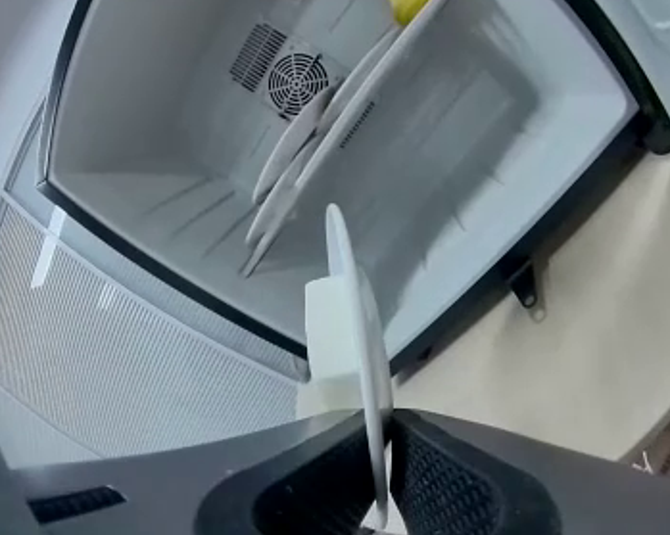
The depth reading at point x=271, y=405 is 143.0 centimeters.
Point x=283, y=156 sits 26.1 centimeters from the camera.
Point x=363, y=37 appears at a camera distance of 31.3 centimeters.
